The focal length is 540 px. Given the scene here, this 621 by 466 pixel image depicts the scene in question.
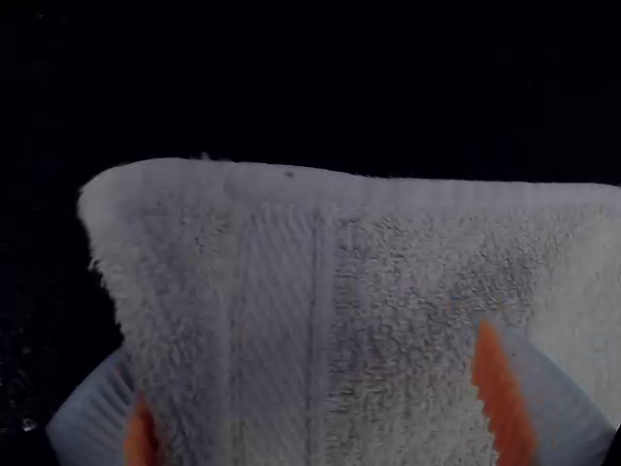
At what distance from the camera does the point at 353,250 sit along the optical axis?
124 millimetres

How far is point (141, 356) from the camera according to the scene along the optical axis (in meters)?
0.103

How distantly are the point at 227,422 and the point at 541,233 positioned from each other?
0.103 metres

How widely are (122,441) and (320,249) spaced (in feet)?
0.203

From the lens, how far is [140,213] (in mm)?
106

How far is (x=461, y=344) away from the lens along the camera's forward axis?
13.3cm

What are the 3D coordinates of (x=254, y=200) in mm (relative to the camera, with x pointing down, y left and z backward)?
(-9, 18, -116)

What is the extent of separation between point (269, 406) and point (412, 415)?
3.6 centimetres

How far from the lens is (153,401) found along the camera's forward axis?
0.334 ft

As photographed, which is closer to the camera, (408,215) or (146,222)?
(146,222)

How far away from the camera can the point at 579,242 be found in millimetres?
156

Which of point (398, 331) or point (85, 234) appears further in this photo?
point (398, 331)

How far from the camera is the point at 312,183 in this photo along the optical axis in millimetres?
122

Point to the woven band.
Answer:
[277, 341]

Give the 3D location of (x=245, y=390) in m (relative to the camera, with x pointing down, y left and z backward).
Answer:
(0.033, 0.021, -0.113)

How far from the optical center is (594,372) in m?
0.155
